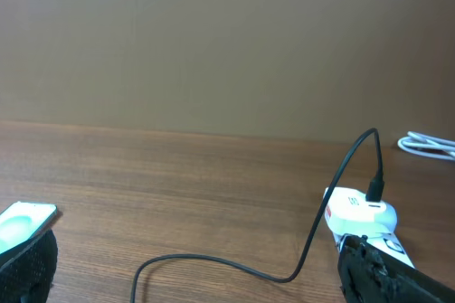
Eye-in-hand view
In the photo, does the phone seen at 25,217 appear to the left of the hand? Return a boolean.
true
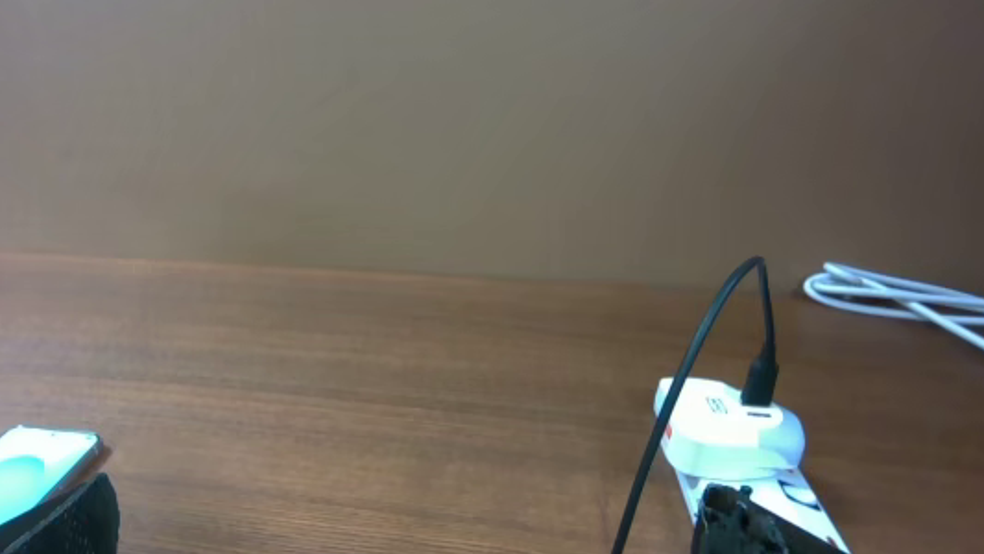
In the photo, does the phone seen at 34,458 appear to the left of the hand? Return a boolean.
true
